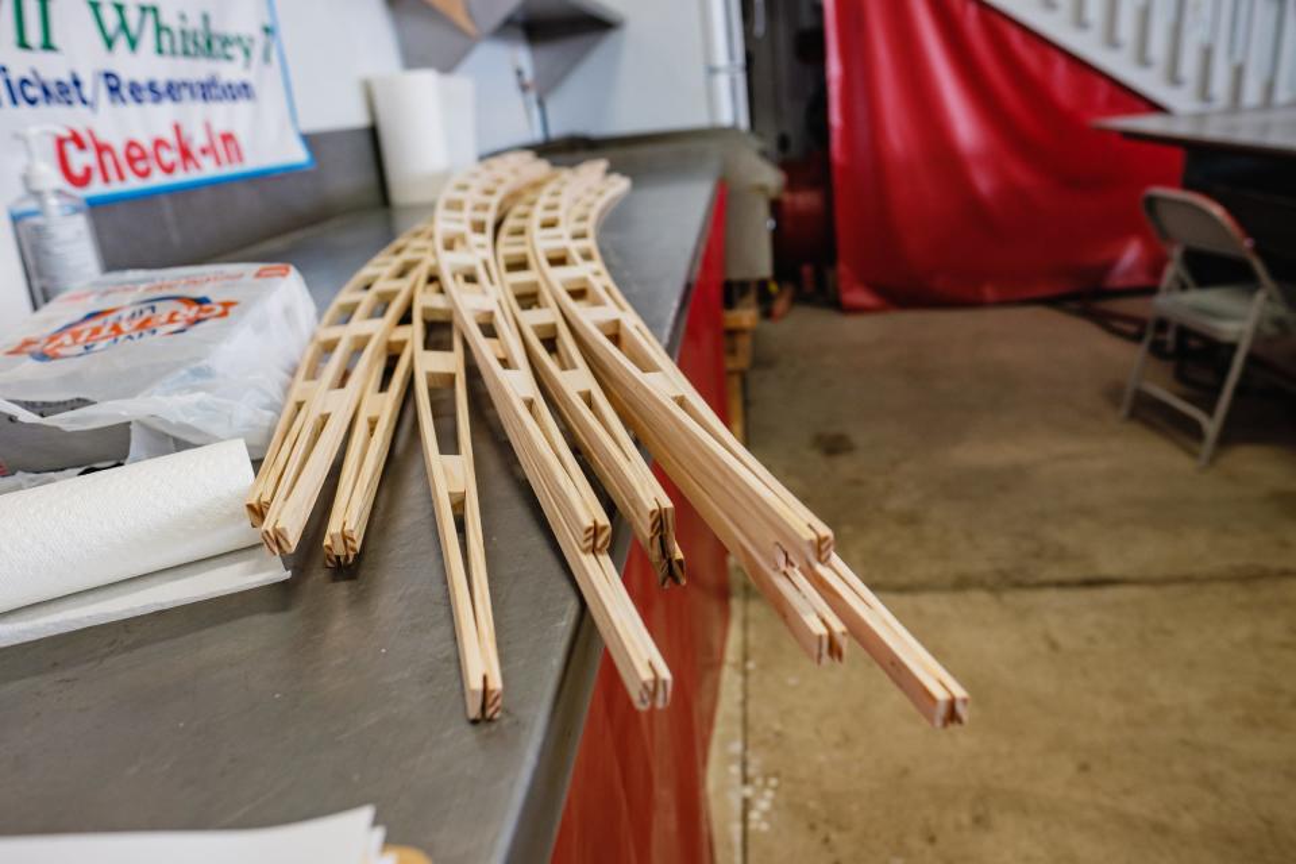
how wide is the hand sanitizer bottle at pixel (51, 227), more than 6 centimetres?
yes
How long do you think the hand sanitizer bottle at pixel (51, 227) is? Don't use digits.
twenty centimetres
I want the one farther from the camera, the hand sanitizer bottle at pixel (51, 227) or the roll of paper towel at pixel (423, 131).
the roll of paper towel
